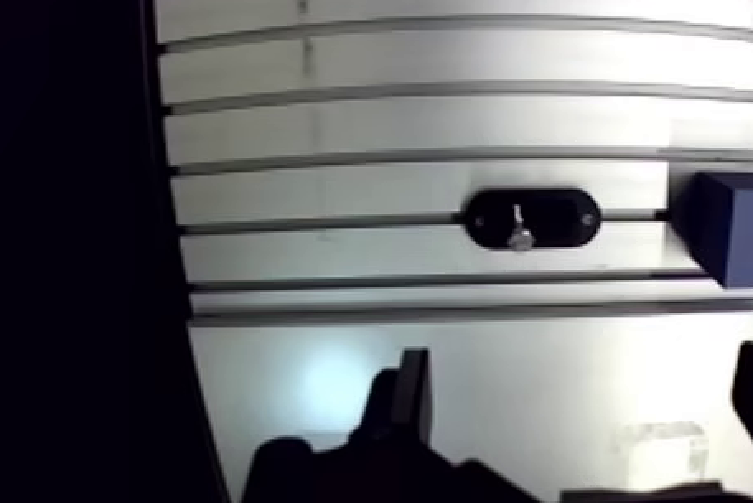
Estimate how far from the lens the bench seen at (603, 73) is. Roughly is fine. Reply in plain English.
It's roughly 447 millimeters from the lens.
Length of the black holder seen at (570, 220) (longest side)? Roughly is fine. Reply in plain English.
It's 111 millimeters long.
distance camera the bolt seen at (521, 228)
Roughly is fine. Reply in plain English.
445 millimeters or so.
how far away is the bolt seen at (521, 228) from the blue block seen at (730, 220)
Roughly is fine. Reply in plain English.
That's roughly 151 millimeters.
